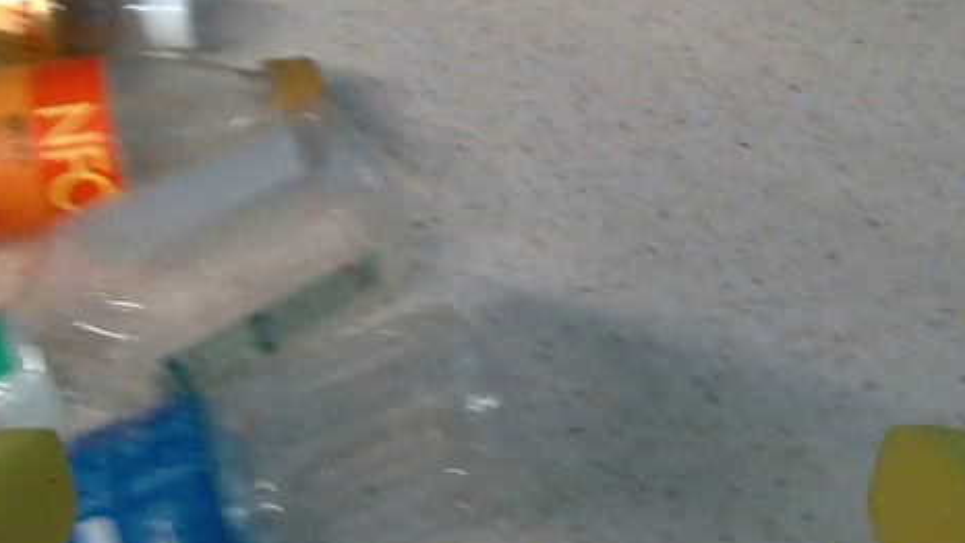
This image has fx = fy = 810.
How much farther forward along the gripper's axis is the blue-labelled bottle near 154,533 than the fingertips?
5.2 cm
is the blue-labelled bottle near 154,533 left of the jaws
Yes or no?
yes
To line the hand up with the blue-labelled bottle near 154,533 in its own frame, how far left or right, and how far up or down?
6.7 cm left, 7.5 cm down
